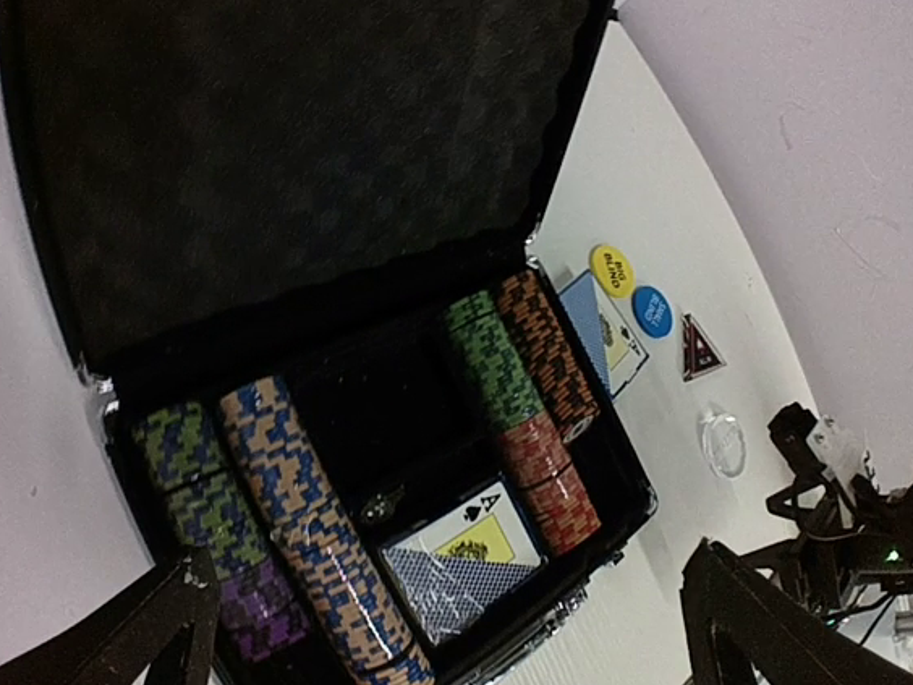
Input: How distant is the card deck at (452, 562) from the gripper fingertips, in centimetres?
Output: 21.1 cm
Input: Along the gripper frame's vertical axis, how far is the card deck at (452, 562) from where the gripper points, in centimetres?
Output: 16.4 cm down
